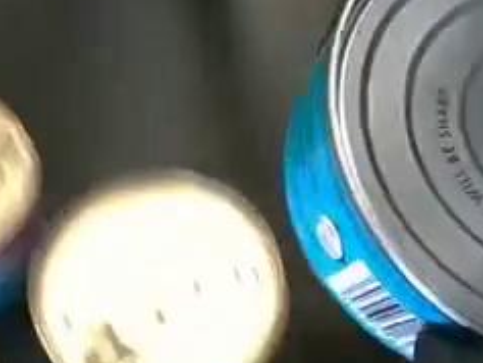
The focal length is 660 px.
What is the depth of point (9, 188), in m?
0.26
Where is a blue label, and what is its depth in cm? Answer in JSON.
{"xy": [355, 268], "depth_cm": 11.8}
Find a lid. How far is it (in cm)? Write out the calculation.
Pixel: (155, 296)
Edges: (37, 326), (280, 265)
Size in the image = sqrt((280 - 37)^2 + (326 - 265)^2) = 251 px
Physical size: about 8.4 cm
Distance from the camera = focal length * physical size / size in the image = 660 * 8.4 / 251 = 22.1 cm
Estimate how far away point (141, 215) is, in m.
0.24
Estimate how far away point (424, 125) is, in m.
0.12
